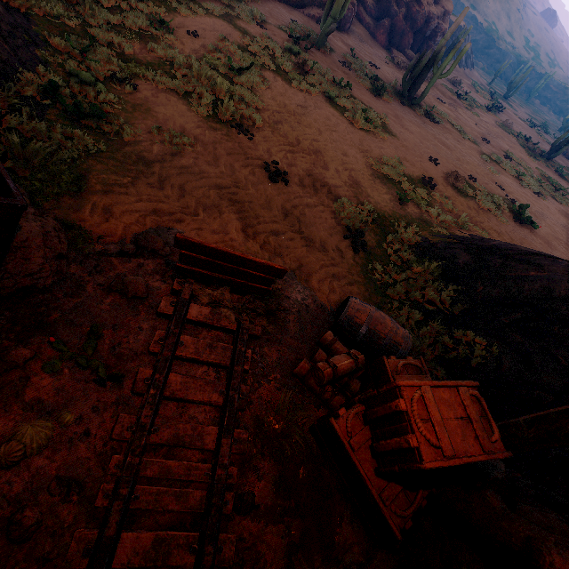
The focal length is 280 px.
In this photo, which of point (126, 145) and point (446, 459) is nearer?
point (446, 459)

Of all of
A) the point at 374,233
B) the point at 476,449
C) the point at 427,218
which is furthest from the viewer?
the point at 427,218

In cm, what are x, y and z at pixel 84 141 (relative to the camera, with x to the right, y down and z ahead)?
(-316, -226, 450)

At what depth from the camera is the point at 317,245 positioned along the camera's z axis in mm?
5500

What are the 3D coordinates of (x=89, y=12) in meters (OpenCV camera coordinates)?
(-4.74, -6.60, 6.91)

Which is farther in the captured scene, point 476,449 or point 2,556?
point 476,449

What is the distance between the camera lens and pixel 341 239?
19.5 feet

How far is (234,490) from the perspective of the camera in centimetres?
252

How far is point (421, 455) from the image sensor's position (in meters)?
2.21

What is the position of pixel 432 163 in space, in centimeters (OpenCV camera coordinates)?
(581, -476, 1116)

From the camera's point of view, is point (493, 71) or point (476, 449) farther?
point (493, 71)

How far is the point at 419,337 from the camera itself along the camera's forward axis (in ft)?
15.0

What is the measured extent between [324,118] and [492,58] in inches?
2613

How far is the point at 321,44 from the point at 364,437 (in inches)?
669

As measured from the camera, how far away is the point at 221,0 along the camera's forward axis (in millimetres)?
11648

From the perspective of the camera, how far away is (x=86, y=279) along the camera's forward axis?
3.12 m

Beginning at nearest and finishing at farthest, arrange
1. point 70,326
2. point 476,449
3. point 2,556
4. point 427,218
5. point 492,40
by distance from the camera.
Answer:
point 2,556, point 476,449, point 70,326, point 427,218, point 492,40

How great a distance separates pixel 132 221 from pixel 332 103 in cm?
948

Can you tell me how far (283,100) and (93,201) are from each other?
725cm

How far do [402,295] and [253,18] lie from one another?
13.6 m

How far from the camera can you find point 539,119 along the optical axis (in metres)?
40.5

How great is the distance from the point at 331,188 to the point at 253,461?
6054mm

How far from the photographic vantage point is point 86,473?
7.24ft
